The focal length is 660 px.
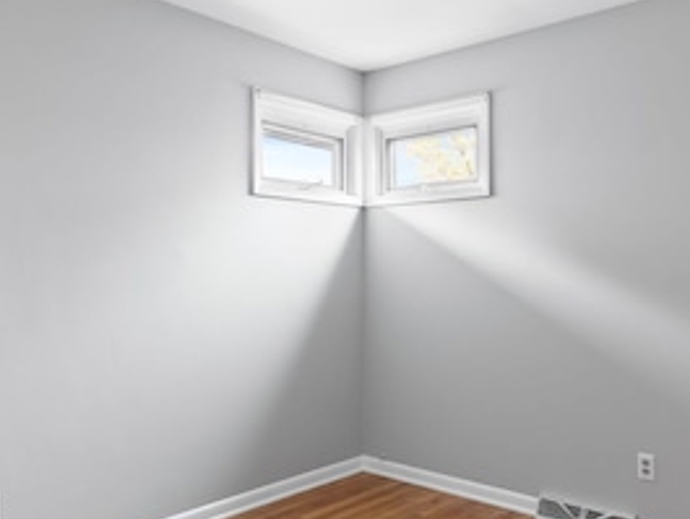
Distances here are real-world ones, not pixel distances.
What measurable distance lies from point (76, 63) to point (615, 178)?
2421 mm

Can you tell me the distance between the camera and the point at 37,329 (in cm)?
265

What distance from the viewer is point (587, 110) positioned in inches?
125

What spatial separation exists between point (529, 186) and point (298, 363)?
5.16ft

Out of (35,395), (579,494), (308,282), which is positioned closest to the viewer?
(35,395)

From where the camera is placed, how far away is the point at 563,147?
3239 millimetres

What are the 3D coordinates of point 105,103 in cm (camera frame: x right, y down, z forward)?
(-102, -66, 287)

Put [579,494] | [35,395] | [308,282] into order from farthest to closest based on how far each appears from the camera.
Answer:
1. [308,282]
2. [579,494]
3. [35,395]

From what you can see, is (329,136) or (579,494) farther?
(329,136)

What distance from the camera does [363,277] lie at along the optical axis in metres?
4.09

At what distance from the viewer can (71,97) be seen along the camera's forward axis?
2.77m

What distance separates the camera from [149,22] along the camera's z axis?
9.96 ft

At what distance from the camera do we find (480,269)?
3539mm

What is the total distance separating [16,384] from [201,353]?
0.85 meters

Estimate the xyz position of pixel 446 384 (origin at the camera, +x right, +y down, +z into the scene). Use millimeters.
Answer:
(573, 699, 3668)

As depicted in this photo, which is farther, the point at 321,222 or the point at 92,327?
the point at 321,222

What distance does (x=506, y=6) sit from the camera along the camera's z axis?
123 inches

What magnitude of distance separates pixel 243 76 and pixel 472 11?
46.8 inches

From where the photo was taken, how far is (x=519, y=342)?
3.37 metres

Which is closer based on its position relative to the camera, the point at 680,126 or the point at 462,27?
the point at 680,126

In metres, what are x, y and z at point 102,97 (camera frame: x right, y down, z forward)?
(-1.02, -0.68, 2.87)

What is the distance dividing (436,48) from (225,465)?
2498mm

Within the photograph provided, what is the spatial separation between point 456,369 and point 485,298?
0.43m
